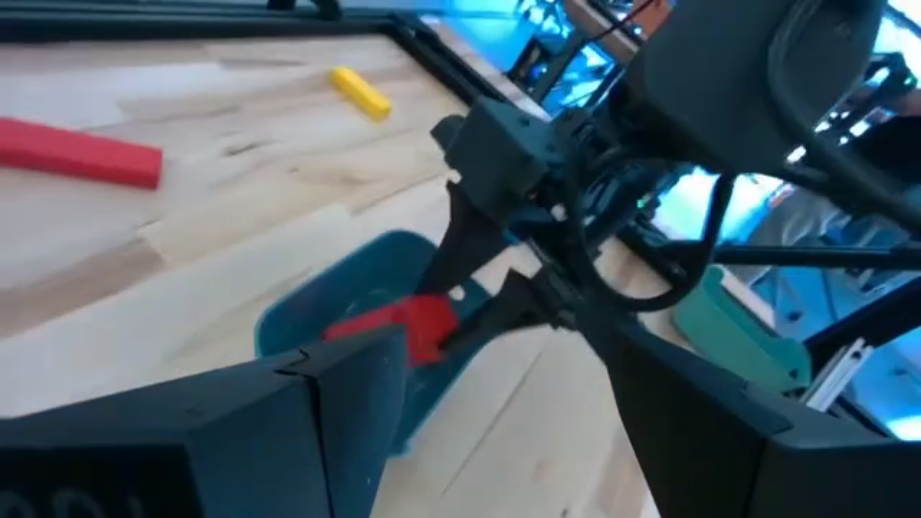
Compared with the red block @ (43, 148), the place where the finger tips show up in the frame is lower.
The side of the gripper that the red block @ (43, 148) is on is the left.
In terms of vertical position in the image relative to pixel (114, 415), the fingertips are further up.
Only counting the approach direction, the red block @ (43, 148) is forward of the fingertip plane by 19.8 cm.
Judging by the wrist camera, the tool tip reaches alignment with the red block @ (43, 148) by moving up.
